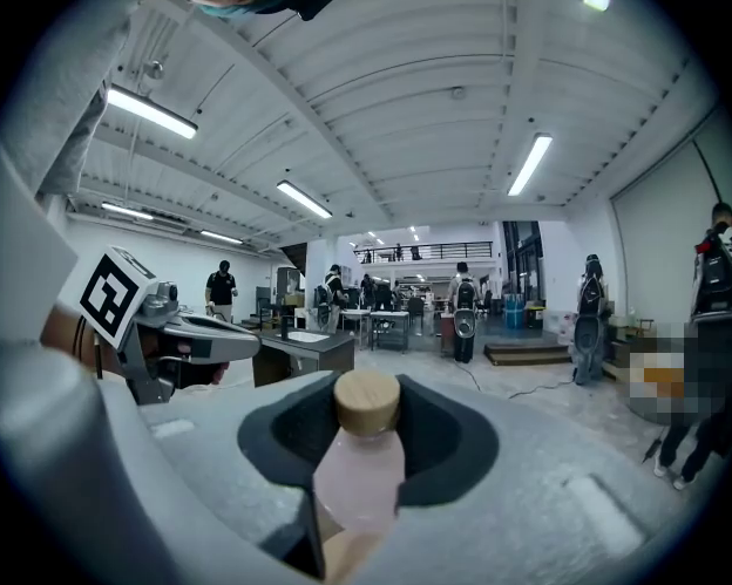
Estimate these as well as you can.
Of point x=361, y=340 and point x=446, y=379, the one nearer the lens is point x=446, y=379.
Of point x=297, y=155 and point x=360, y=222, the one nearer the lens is point x=297, y=155.
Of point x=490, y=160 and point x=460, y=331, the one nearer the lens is point x=490, y=160.
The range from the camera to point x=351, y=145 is 1.83 m.
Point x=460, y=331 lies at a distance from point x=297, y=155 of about 3.62 m.
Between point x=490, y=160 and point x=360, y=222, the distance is 3.05 m.
